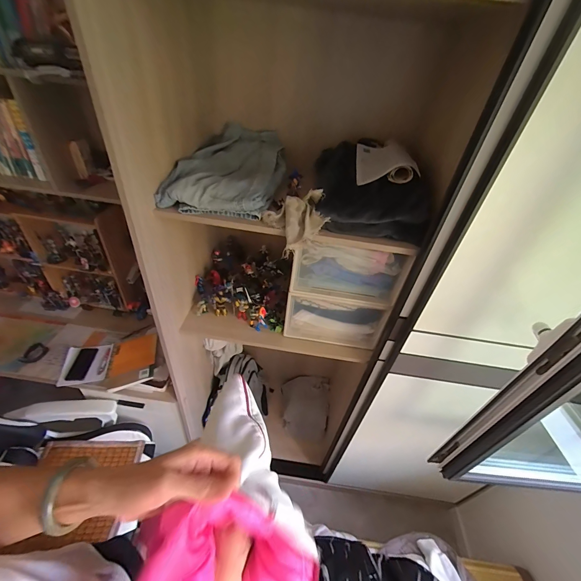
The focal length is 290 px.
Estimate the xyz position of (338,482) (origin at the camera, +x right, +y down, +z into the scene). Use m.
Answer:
(0.261, 1.054, 1.583)

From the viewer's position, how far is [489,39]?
101.1 cm

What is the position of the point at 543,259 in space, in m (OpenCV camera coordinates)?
(0.563, -0.068, 0.640)

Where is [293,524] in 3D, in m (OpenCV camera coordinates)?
(0.004, 0.322, 0.396)

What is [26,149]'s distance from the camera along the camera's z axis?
1037mm

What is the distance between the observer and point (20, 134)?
3.276ft

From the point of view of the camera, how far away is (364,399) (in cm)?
106.5

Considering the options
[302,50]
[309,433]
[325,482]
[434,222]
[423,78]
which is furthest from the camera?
[309,433]

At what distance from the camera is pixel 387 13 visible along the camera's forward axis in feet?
2.952

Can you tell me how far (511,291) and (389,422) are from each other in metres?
0.703

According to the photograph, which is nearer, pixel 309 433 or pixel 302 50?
pixel 302 50

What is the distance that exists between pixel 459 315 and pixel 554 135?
42.1 cm

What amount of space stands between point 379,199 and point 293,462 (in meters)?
1.559

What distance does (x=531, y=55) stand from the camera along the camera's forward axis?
18.15 inches

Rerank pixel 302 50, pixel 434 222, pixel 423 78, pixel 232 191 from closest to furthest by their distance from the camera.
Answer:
1. pixel 434 222
2. pixel 232 191
3. pixel 302 50
4. pixel 423 78

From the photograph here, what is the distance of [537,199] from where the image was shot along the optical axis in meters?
0.568

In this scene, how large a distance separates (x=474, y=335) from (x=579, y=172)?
0.421 meters

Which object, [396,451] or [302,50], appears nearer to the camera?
[302,50]

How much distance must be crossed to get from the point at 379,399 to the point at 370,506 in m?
1.032

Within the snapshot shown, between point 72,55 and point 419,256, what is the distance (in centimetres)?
101.3

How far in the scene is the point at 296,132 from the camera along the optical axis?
1496mm

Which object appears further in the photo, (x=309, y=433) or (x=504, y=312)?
(x=309, y=433)

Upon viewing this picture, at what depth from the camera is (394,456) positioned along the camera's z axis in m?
1.300
